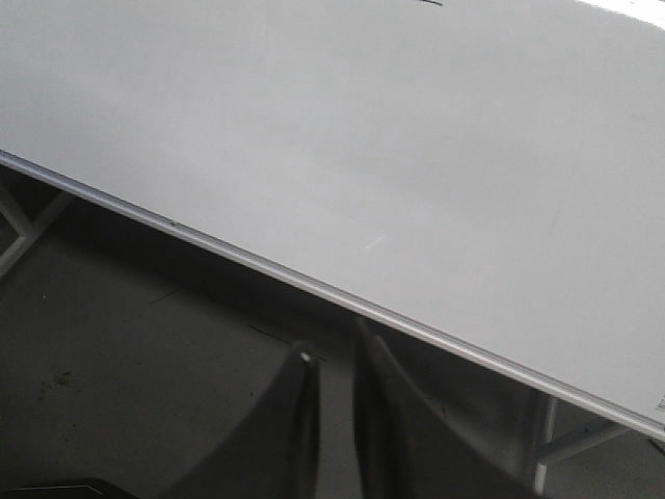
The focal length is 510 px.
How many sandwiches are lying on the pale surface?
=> There are no sandwiches on it.
Between point (36, 71) and point (663, 356), what's closest to the camera?
=> point (663, 356)
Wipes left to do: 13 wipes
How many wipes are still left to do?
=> 13 wipes
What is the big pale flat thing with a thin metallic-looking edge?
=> It looks like a white tabletop.
Which is nearest the camera out of point (403, 259) and point (557, 115)?
=> point (557, 115)
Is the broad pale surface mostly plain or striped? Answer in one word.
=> Plain
